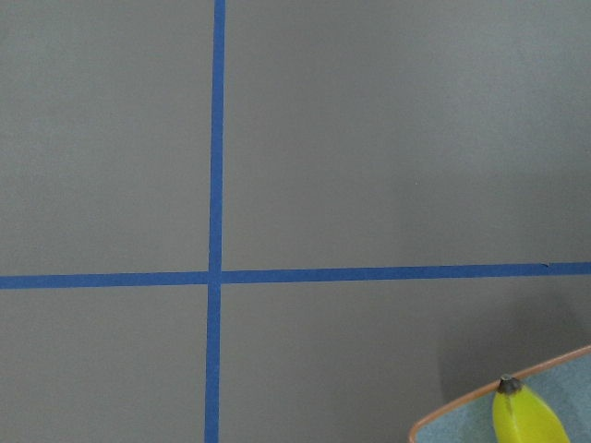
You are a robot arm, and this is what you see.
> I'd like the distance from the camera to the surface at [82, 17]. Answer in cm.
39.4 cm
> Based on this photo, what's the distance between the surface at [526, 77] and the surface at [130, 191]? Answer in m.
0.367 m
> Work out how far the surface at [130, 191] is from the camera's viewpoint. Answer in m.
0.354 m
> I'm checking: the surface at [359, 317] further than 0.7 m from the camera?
No
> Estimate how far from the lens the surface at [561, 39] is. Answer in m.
0.405 m
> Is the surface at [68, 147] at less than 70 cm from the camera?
Yes
